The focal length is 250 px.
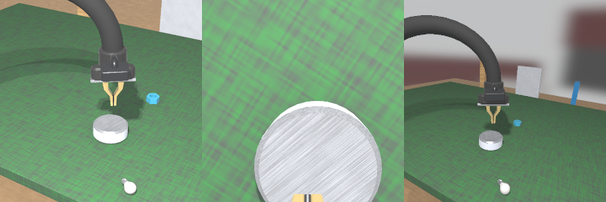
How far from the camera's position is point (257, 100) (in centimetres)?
19.7

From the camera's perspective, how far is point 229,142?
202 millimetres

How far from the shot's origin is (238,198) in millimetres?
208

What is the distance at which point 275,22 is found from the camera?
0.618 feet

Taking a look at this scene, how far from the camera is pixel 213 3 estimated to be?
18.9cm

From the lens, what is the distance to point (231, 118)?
199 millimetres

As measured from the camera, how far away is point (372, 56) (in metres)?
0.189

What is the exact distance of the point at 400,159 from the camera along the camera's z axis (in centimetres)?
19.8

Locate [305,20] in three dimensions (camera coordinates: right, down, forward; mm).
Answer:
(2, -60, 187)

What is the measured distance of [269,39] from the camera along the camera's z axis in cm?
19.0
